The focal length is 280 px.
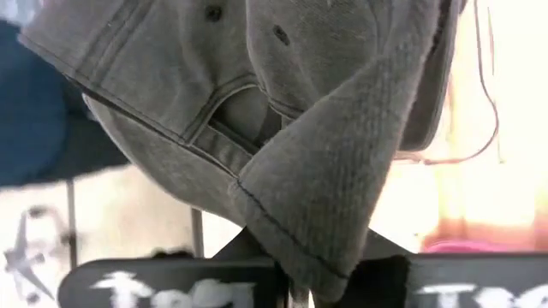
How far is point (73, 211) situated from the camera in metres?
1.683

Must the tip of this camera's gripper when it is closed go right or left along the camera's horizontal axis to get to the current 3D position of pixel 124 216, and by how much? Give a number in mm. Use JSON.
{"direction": "left", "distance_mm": 816}

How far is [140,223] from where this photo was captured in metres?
1.460

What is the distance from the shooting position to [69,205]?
169.2cm

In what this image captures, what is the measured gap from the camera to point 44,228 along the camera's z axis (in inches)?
69.66

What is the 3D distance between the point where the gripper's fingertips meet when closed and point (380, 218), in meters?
0.244

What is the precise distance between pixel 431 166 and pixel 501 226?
84 mm

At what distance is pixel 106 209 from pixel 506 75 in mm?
1795

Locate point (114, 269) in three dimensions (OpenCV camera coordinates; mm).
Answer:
(-20, 14, 34)

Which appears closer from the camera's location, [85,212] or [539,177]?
[539,177]

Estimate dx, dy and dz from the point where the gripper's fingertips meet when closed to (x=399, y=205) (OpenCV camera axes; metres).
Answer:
(0.131, 0.040, 0.200)

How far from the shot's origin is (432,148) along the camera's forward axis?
296mm

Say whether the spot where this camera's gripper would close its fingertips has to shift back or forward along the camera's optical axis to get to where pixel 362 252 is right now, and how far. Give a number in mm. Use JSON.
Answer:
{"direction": "back", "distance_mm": 50}

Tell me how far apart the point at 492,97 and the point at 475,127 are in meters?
0.033

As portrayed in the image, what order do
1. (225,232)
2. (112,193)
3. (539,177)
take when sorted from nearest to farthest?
(539,177) < (225,232) < (112,193)

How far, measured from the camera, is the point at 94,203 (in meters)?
1.615

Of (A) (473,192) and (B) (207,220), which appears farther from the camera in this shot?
(B) (207,220)

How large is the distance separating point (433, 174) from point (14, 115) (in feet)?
2.153

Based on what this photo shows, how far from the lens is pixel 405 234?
308 mm

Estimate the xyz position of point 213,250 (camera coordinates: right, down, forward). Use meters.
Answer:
(-0.086, 0.141, 0.406)

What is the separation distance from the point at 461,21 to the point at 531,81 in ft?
0.286

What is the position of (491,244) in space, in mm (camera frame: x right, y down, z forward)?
(219, 91, 276)

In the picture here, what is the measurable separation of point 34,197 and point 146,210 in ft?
3.257

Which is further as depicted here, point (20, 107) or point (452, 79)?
point (20, 107)

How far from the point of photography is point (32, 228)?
1.812 m

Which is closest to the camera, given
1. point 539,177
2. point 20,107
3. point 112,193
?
point 539,177

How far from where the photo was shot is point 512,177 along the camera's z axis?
0.269 m
